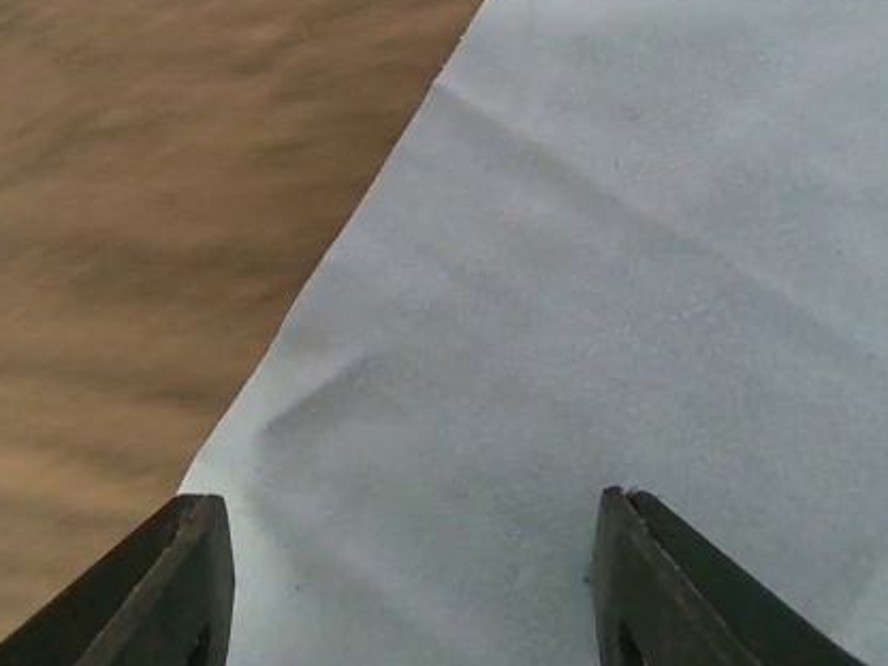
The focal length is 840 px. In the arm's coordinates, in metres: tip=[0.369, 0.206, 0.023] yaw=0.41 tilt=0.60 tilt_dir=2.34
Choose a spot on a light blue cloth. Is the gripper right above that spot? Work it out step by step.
Light blue cloth: at (722, 220)
Going straight down, the gripper lands at: (427, 524)
Error right in the picture ≈ 0.036 m
Error up in the picture ≈ 0.038 m
Picture right, in the arm's axes = (cos(yaw), sin(yaw)) = (cos(0.41), sin(0.41)) = (0.917, 0.399)
Picture up, in the arm's axes = (-sin(yaw), cos(yaw)) = (-0.399, 0.917)
Move = error right × picture right + error up × picture up = 0.036 × (0.917, 0.399) + 0.038 × (-0.399, 0.917) = (0.018, 0.049) m
Goal = tip + move = (0.369, 0.206) + (0.018, 0.049) = (0.387, 0.255) m
Length of the move = √(0.018² + 0.049²) = 0.052 m
Lined up (within 0.02 m)? 0.052 ≥ 0.02, so no
